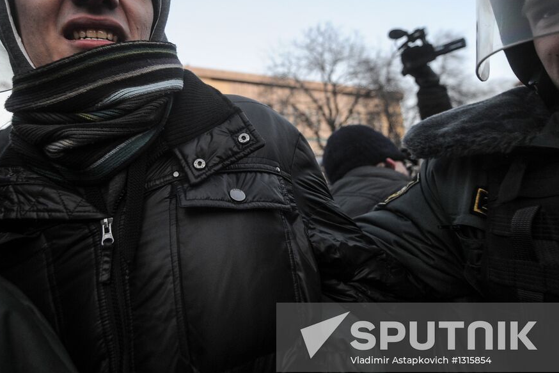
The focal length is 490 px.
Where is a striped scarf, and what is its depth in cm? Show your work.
Pixel: (94, 109)
Opposite edges: (18, 151), (181, 63)
Apparent span = sqrt((181 - 18)**2 + (151 - 63)**2) = 185 px
Actual span ~ 22.3 cm
Distance from the camera = focal length * actual span / apparent span = 490 * 22.3 / 185 = 59.1 cm
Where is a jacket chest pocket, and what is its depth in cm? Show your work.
Pixel: (235, 265)
Opposite edges: (224, 369), (242, 172)
Apparent span = sqrt((242 - 224)**2 + (369 - 172)**2) = 198 px
Actual span ~ 22.3 cm
Distance from the camera = focal length * actual span / apparent span = 490 * 22.3 / 198 = 55.2 cm
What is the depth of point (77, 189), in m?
0.587
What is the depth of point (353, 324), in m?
0.633
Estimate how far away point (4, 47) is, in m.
0.745
